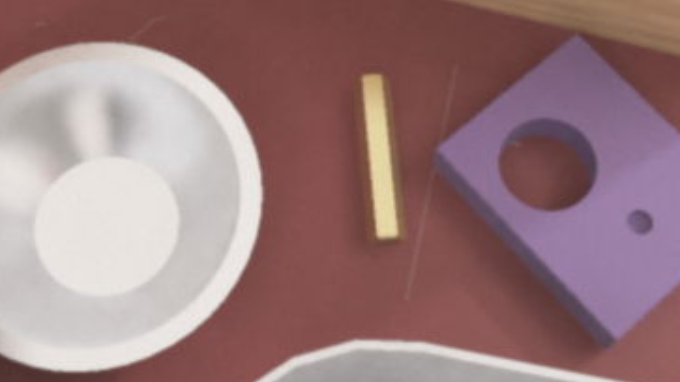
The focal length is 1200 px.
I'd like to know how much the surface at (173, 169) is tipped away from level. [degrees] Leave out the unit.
45

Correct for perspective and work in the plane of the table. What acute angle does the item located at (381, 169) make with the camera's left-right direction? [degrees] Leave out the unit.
85

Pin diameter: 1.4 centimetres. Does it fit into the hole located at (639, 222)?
No.

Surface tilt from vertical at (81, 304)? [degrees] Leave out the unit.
46

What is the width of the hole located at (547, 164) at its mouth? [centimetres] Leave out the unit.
2.5

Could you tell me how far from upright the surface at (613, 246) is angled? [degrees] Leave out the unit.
90

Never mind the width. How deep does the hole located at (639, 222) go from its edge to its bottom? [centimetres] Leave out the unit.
0.3

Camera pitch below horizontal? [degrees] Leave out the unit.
72

